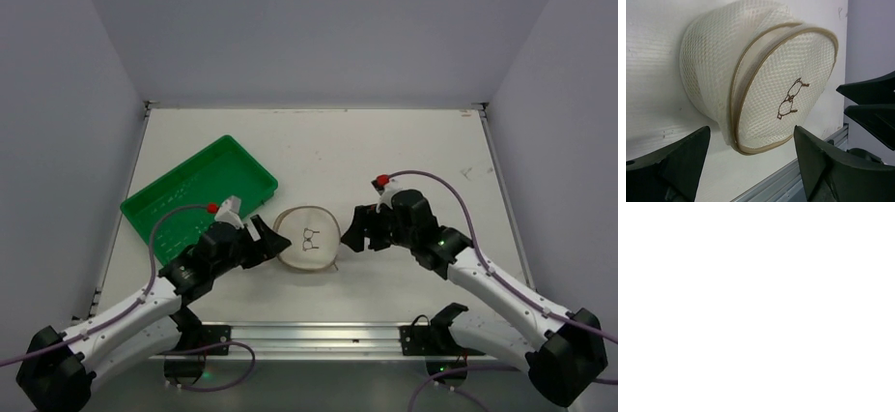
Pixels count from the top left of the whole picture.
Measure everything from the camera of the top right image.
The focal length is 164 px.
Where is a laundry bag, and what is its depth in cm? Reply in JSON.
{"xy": [764, 84], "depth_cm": 14.9}
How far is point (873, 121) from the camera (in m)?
0.218
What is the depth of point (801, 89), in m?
0.199
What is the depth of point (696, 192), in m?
0.115
